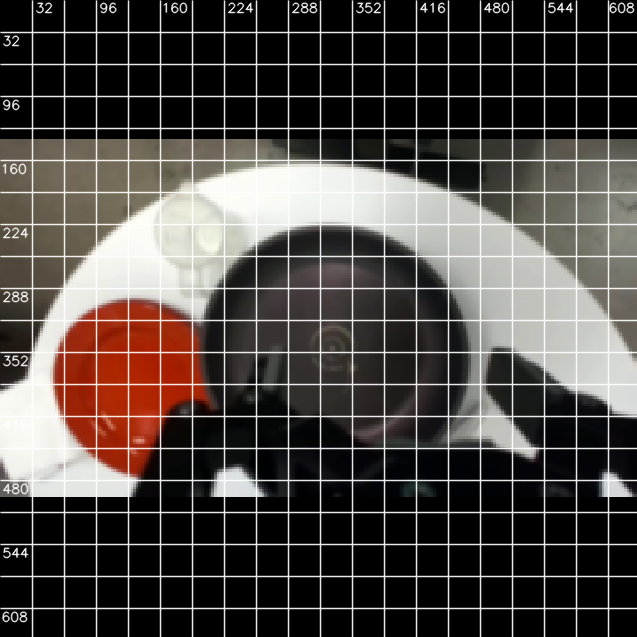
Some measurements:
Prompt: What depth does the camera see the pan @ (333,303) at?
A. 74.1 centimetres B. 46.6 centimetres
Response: B

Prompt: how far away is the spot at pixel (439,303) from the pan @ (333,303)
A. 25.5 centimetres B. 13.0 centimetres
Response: B

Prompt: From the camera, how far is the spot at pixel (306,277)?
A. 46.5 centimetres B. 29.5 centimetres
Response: A

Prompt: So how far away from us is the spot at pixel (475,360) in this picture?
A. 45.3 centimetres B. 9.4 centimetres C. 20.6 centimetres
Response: A

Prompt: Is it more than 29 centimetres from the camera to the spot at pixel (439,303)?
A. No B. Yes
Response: B

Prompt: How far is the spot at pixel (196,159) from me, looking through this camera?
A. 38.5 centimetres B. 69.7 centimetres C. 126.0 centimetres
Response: C

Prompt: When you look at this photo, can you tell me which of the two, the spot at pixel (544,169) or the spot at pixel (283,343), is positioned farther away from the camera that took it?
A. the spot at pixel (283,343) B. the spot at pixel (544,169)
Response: B

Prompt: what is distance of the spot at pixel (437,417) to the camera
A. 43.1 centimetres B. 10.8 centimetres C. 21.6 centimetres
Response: A

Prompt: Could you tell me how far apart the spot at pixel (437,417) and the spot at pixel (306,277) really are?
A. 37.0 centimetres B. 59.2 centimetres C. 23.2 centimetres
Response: C

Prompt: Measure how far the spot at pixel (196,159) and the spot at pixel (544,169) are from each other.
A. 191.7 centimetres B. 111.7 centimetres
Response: B

